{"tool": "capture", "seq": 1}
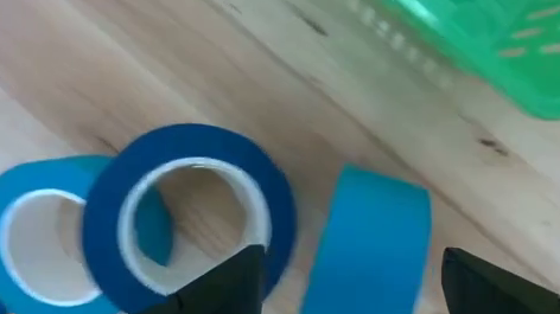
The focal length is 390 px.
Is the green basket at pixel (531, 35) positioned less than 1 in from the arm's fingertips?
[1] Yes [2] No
2
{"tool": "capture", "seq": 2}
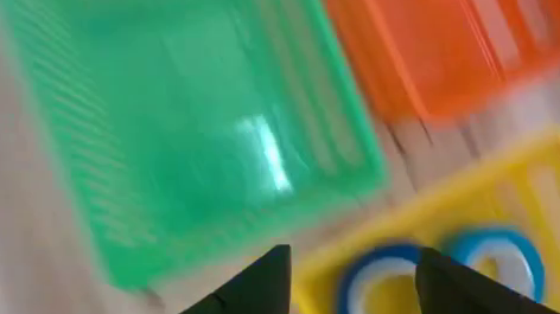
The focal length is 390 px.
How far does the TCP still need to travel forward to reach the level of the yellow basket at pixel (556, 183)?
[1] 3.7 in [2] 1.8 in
1
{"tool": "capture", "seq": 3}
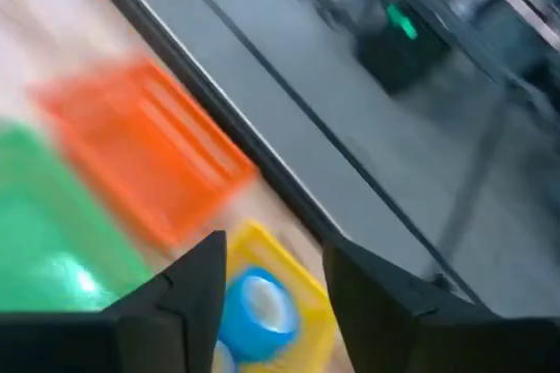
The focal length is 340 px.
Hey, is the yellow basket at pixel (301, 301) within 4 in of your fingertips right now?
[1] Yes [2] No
2
